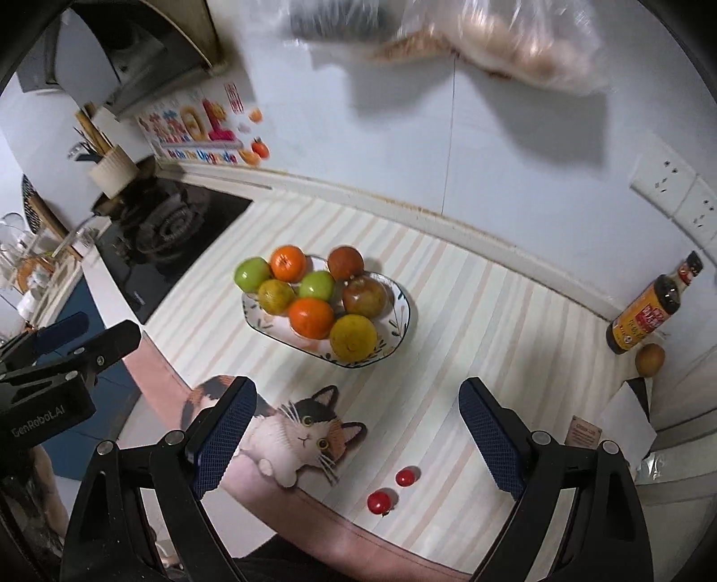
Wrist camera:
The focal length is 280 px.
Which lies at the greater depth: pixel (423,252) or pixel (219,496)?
Pixel (219,496)
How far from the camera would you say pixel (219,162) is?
About 68.6 cm
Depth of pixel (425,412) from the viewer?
About 34.6 cm
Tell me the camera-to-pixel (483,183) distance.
About 36.0 cm
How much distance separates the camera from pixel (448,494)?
About 28.3 cm
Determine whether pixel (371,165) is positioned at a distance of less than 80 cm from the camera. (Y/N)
Y
